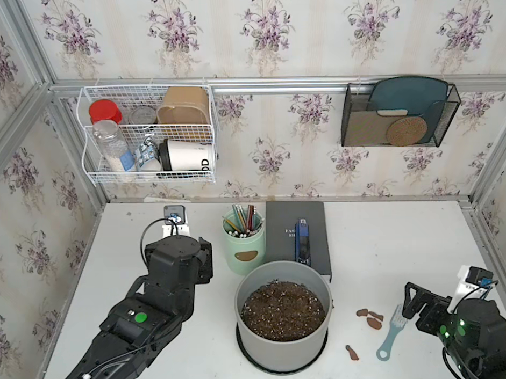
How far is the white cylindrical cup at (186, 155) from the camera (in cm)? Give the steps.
Edge pixels: (156, 155), (215, 155)
True size: about 13.7 cm
Size in the image = 215 - 156 = 59 px
Focal length: about 390 px
Depth = focal length * true size / size in the image = 390 * 13.7 / 59 = 90.6 cm
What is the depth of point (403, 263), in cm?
107.7
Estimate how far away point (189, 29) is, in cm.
89.3
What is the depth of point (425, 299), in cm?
69.6
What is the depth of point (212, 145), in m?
0.947
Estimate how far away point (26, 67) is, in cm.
89.3
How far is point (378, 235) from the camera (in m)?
1.122
